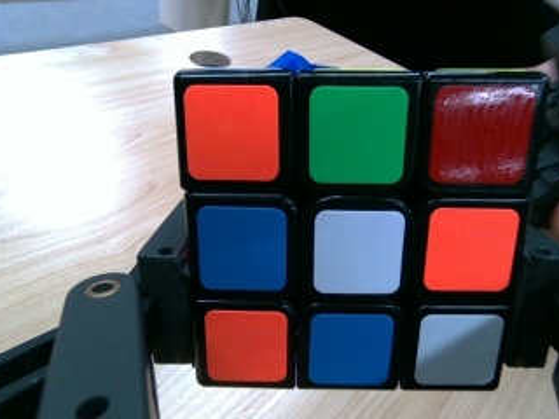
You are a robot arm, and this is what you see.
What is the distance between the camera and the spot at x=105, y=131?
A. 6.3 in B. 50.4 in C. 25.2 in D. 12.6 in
D. 12.6 in
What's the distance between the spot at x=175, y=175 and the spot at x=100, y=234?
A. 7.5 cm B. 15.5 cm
A. 7.5 cm
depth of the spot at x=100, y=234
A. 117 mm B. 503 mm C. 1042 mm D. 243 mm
D. 243 mm
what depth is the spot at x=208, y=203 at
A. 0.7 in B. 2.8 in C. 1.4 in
B. 2.8 in
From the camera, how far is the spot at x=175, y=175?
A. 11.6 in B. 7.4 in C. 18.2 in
A. 11.6 in
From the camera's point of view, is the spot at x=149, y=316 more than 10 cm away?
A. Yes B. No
B. No
